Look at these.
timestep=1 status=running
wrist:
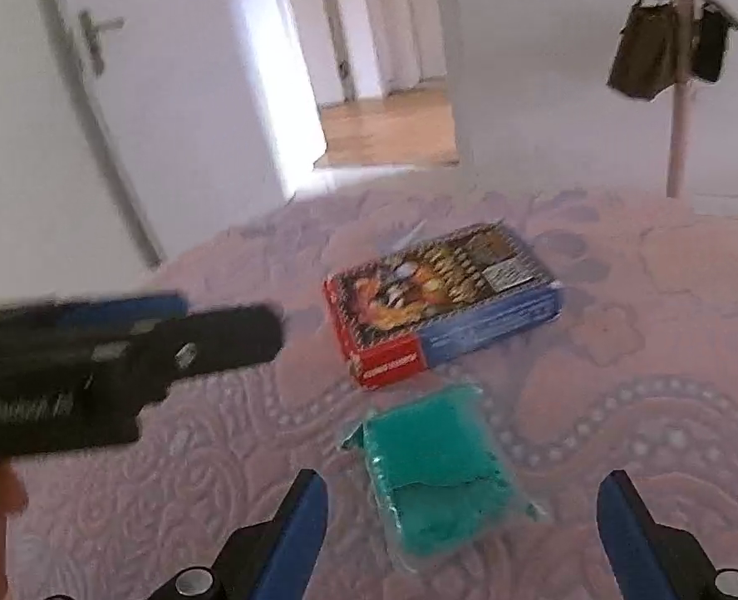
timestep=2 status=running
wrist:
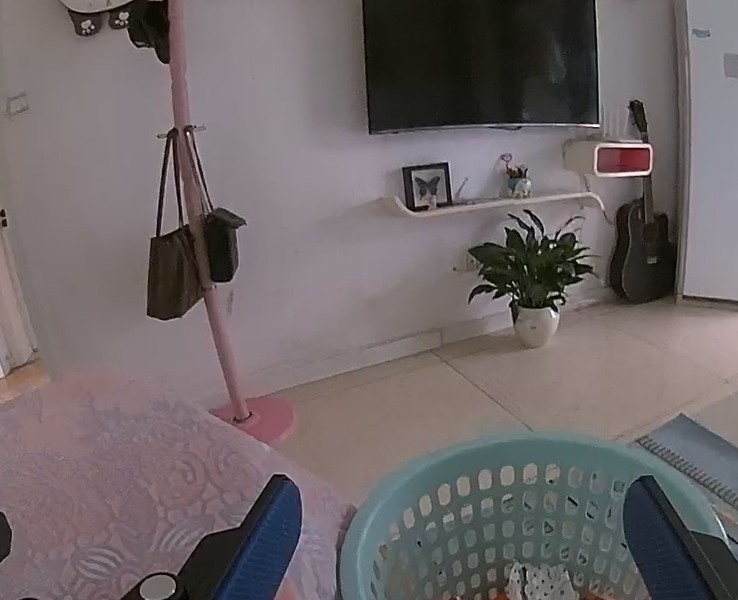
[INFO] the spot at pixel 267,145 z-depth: 171 cm
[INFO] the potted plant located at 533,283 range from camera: 190 cm
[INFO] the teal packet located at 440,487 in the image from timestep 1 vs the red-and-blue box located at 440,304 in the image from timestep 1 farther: the red-and-blue box
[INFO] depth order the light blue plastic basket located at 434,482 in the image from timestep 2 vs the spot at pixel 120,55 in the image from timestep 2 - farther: the spot at pixel 120,55 in the image from timestep 2
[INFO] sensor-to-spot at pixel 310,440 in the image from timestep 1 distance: 19 cm
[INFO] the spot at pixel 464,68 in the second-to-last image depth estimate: 151 cm
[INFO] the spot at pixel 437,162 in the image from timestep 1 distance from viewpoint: 210 cm
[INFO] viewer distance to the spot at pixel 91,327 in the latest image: 165 cm
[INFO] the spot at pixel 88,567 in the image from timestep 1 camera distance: 17 cm
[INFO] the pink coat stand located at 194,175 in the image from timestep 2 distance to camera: 146 cm
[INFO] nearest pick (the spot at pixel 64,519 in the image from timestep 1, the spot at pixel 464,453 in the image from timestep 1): the spot at pixel 464,453 in the image from timestep 1
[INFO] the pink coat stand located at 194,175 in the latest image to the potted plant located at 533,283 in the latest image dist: 128 cm
